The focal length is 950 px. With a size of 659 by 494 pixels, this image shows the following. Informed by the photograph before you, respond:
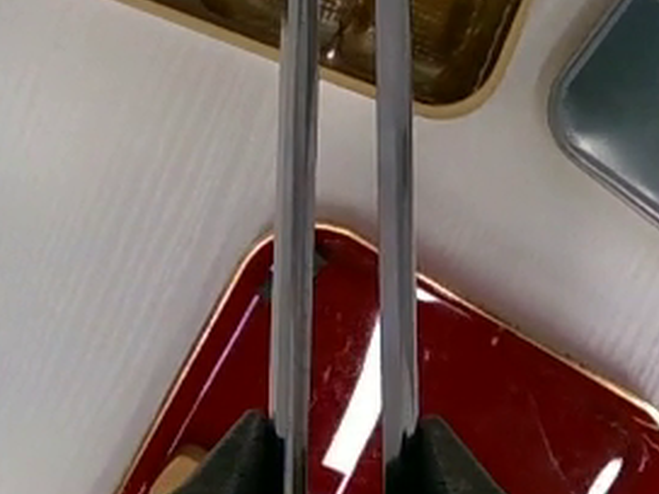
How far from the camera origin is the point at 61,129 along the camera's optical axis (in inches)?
13.48

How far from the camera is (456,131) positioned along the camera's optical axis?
1.063 ft

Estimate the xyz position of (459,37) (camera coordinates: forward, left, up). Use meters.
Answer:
(0.310, -0.042, 0.067)

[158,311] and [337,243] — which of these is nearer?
[337,243]

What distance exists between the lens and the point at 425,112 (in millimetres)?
276

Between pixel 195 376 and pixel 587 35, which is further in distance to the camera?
pixel 195 376

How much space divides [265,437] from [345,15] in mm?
204

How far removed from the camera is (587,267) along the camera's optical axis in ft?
1.062

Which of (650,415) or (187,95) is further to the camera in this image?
(187,95)

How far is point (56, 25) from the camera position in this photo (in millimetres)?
338

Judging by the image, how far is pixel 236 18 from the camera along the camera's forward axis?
0.996 feet

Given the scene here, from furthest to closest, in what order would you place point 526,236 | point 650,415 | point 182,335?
1. point 182,335
2. point 526,236
3. point 650,415

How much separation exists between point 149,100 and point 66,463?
141 millimetres

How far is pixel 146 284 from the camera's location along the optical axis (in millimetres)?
345

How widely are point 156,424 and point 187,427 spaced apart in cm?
1.2

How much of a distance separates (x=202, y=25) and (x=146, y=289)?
0.355 ft

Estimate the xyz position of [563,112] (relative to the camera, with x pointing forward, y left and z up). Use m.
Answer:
(0.318, -0.078, 0.044)

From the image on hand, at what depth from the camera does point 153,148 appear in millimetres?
339

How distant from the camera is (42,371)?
35.6cm

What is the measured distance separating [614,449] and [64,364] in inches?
7.99

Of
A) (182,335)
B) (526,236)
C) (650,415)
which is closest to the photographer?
(650,415)

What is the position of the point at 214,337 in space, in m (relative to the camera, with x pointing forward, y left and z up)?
(0.336, 0.040, -0.032)

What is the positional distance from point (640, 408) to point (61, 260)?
0.210 m
